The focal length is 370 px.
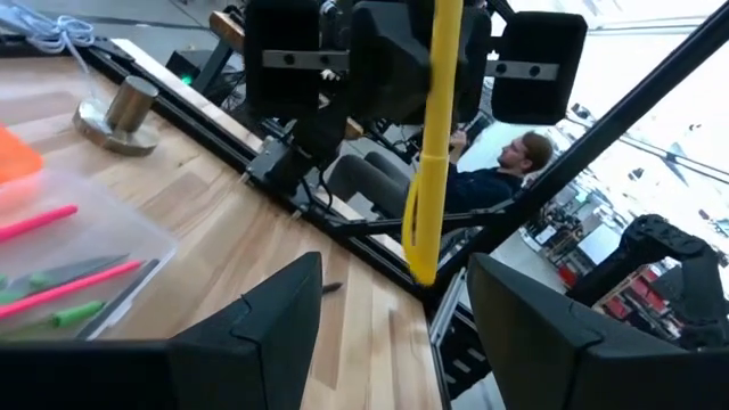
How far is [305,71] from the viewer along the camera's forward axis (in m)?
0.215

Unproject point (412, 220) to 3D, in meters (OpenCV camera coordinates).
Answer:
(0.021, 0.006, 0.170)

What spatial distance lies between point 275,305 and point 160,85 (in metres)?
0.693

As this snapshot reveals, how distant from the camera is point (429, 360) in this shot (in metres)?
0.600

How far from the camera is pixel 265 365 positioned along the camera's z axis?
0.062 m

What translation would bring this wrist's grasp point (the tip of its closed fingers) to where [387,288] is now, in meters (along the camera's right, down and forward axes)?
(0.029, 0.131, 0.579)

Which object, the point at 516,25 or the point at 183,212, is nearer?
the point at 516,25

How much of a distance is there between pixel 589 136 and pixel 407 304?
1.408 feet

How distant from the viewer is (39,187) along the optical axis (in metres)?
0.332

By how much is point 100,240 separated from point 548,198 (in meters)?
0.643

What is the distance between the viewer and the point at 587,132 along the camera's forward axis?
61.4 cm

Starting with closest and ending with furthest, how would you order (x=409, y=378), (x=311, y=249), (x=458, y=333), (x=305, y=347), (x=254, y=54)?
(x=305, y=347)
(x=254, y=54)
(x=409, y=378)
(x=311, y=249)
(x=458, y=333)

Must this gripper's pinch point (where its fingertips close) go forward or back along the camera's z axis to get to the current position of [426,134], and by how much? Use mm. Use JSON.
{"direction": "forward", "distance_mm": 38}

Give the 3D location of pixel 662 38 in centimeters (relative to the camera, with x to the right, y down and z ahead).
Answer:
(295.3, -170.0, 364.7)

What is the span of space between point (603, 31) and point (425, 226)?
5030 millimetres

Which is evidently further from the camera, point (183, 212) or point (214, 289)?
point (183, 212)

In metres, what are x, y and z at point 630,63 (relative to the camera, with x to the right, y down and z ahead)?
(2.717, -1.495, 3.760)

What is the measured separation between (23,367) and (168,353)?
0.012 meters

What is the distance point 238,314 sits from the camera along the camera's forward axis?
68 millimetres

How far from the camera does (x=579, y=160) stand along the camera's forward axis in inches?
24.27

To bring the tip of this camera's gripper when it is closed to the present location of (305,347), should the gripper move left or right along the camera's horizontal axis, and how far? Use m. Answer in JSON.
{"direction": "left", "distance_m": 0.025}

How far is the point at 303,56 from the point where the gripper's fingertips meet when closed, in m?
0.147

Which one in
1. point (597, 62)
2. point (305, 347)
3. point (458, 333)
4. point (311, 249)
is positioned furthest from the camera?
point (597, 62)

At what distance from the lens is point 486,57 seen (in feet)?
0.680

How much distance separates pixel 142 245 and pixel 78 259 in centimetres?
5.6

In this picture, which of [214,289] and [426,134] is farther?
[214,289]

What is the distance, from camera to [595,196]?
4.224 meters
